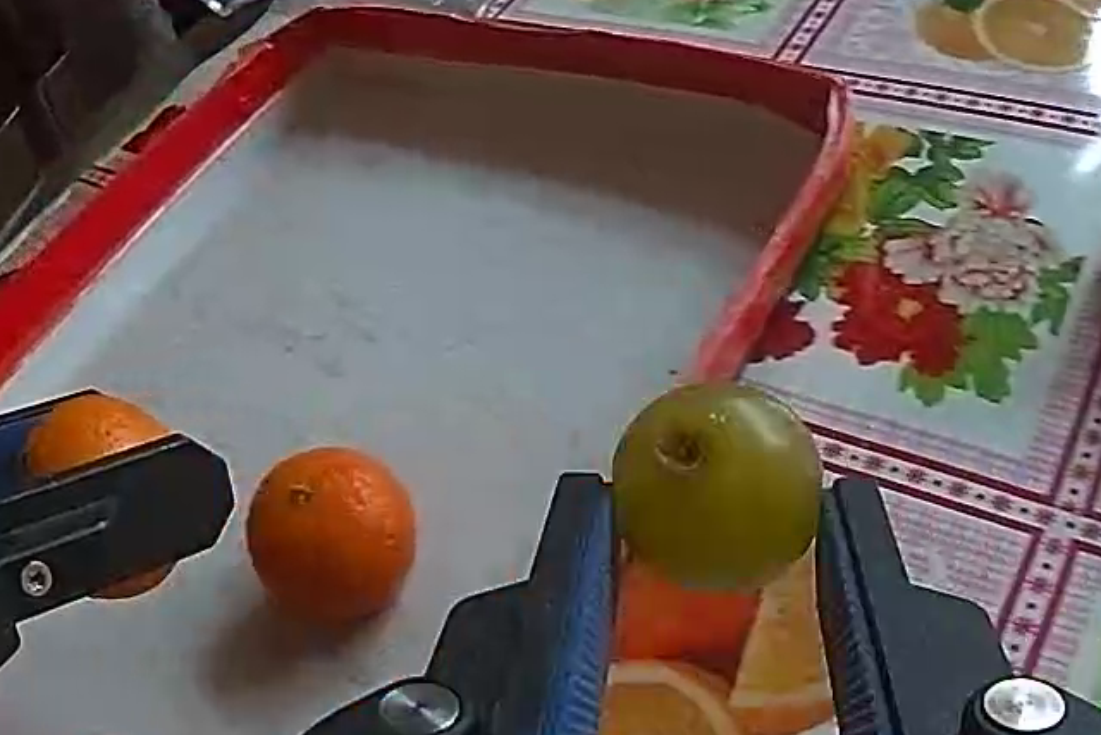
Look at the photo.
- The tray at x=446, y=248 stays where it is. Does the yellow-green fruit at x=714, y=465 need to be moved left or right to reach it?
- left
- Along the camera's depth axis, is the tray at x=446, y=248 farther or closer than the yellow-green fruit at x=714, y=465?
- farther
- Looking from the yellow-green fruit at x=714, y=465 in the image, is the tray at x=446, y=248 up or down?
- up
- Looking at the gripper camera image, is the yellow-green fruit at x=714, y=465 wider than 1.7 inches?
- no
